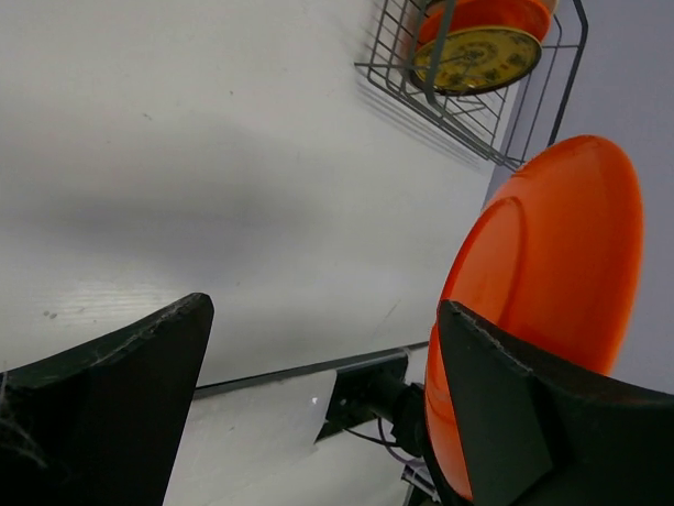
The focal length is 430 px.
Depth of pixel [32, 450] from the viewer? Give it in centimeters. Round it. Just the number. 7
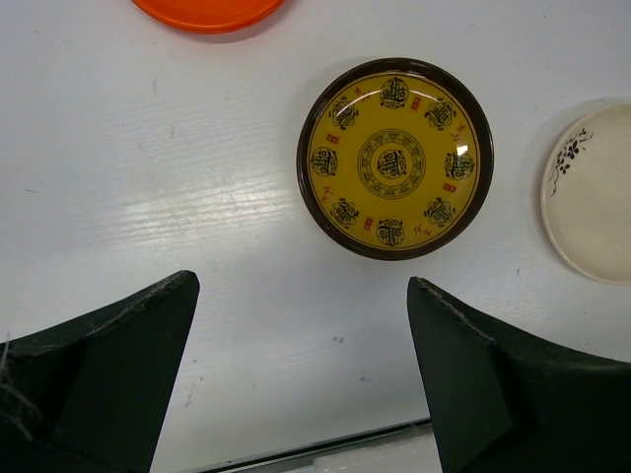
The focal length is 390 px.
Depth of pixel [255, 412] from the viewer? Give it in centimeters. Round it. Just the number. 31
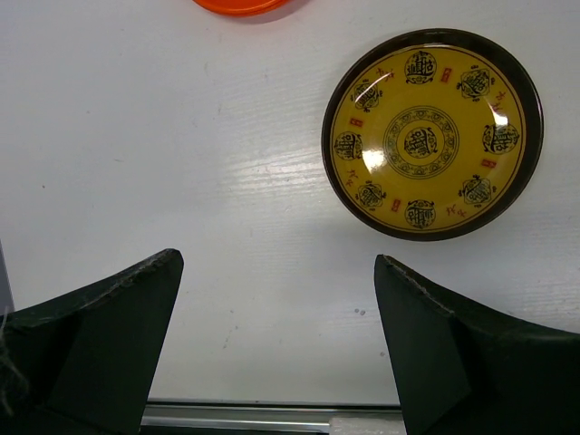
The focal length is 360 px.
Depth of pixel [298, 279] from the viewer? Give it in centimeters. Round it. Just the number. 31
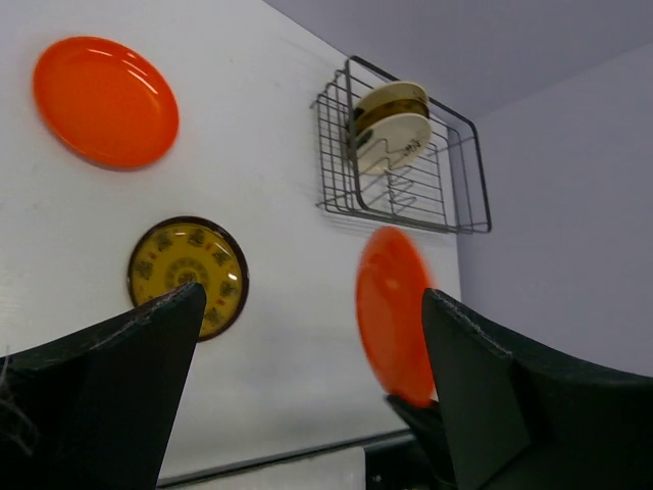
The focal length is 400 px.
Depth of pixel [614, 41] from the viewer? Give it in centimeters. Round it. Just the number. 76
